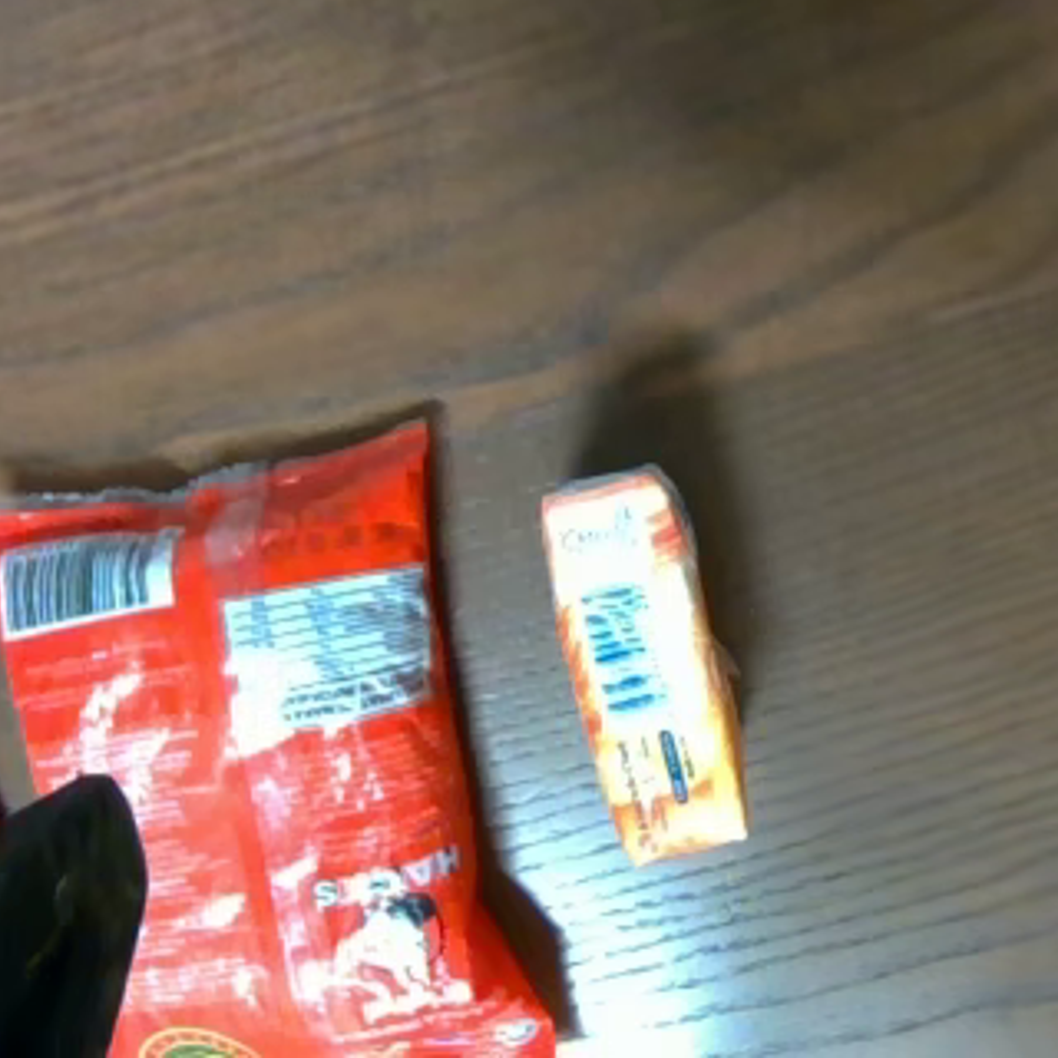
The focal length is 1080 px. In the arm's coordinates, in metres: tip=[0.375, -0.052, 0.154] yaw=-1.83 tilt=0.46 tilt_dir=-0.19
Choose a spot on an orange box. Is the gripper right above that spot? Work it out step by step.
Orange box: at (636, 633)
Going straight down, the gripper lands at: (674, 657)
Gap right in the image ≈ -0.008 m
Gap up in the image ≈ 0.005 m
Image right, in the arm's axes = (cos(yaw), sin(yaw)) = (cos(-1.83), sin(-1.83)) = (-0.256, -0.967)
Image up, in the arm's axes = (-sin(yaw), cos(yaw)) = (0.967, -0.256)
Move = gap right × image right + gap up × image up = -0.008 × (-0.256, -0.967) + 0.005 × (0.967, -0.256) = (0.007, 0.006) m
Target = tip + move = (0.375, -0.052) + (0.007, 0.006) = (0.382, -0.046) m
Distance to move = √(0.007² + 0.006²) = 0.009 m
Lined up (within 0.02 m)? 0.009 < 0.02, so yes
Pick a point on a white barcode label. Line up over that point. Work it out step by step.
White barcode label: at (77, 580)
Going straight down, the gripper lands at: (674, 657)
Gap right in the image ≈ -0.131 m
Gap up in the image ≈ 0.012 m
Image right, in the arm's axes = (cos(yaw), sin(yaw)) = (cos(-1.83), sin(-1.83)) = (-0.256, -0.967)
Image up, in the arm's axes = (-sin(yaw), cos(yaw)) = (0.967, -0.256)
Move = gap right × image right + gap up × image up = -0.131 × (-0.256, -0.967) + 0.012 × (0.967, -0.256) = (0.045, 0.124) m
Target = tip + move = (0.375, -0.052) + (0.045, 0.124) = (0.420, 0.072) m
Distance to move = √(0.045² + 0.124²) = 0.132 m
Lined up already (within 0.02 m)? 0.132 ≥ 0.02, so no
